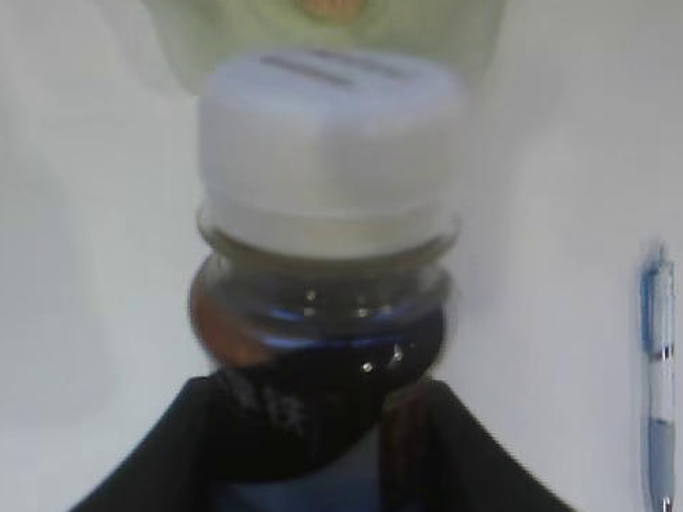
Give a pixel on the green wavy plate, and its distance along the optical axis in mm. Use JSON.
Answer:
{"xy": [172, 18], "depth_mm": 346}

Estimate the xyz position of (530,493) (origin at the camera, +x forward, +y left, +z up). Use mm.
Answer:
(86, -23, -29)

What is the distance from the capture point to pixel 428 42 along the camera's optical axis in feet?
1.28

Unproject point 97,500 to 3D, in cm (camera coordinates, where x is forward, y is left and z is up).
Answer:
(7.9, 2.8, -2.8)

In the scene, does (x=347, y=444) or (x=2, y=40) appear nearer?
(x=347, y=444)

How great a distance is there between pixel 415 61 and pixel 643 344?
0.660ft

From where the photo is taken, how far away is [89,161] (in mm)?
369

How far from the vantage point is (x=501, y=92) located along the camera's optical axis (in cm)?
39.6

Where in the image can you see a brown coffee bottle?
[325, 204]

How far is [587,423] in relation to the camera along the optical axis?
0.38 m

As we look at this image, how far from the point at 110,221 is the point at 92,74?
0.08 meters

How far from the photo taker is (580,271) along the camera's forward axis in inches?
15.36

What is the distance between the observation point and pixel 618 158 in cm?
39.9

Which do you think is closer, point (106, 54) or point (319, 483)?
point (319, 483)

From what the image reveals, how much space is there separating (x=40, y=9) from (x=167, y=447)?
1.164 ft

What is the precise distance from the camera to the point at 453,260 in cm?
38.4

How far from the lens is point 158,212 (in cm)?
37.0

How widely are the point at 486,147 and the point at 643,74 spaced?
0.333 feet

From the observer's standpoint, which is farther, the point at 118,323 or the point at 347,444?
the point at 118,323
